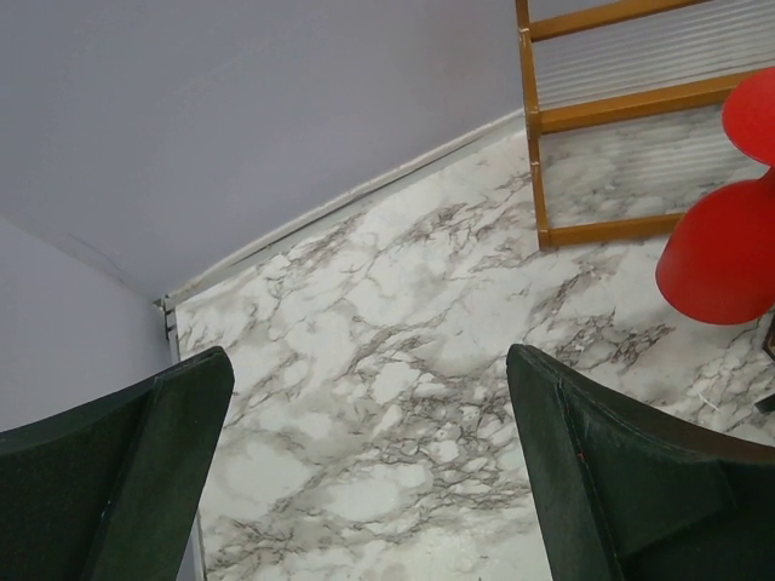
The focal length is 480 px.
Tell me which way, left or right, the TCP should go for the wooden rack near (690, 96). right
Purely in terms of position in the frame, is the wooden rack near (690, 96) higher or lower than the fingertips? higher
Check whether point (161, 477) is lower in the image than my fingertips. yes
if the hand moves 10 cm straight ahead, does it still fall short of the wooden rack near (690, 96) yes
